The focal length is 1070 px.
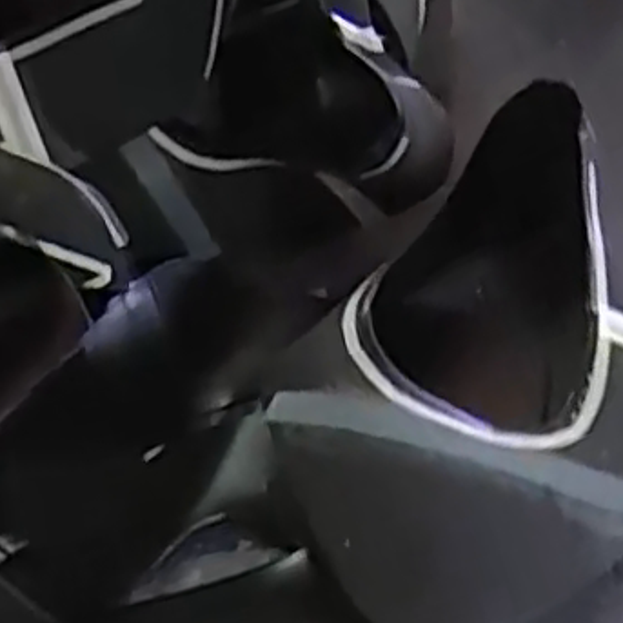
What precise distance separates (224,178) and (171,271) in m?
0.09

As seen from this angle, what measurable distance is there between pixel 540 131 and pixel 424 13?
7.09 inches

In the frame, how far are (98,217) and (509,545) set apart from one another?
0.22 m

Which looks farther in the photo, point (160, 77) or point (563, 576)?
point (160, 77)

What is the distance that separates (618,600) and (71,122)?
37.0cm

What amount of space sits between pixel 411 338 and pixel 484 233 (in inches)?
2.48

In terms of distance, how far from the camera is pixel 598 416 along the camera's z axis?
1.394 ft

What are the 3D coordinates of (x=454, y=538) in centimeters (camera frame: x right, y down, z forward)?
(4.9, 7.7, 37.6)

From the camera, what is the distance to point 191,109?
1.918 ft

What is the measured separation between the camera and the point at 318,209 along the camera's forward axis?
564mm

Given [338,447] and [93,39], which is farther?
[93,39]

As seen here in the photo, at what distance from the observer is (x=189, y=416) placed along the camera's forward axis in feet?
1.52

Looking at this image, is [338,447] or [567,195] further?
[567,195]

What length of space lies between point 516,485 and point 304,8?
29.0 cm

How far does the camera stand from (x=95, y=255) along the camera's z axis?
466 mm

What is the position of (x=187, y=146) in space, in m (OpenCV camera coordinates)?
(-0.062, -0.083, 0.536)

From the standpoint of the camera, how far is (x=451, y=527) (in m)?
0.38

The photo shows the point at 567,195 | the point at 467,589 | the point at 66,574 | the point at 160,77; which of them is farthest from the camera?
the point at 160,77

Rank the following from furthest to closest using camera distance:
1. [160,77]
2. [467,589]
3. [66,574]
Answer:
[160,77] > [66,574] > [467,589]

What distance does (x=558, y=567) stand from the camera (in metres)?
0.38

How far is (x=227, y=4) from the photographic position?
556 millimetres

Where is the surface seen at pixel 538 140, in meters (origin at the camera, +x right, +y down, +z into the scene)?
(0.111, -0.083, 0.511)

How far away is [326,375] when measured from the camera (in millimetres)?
422
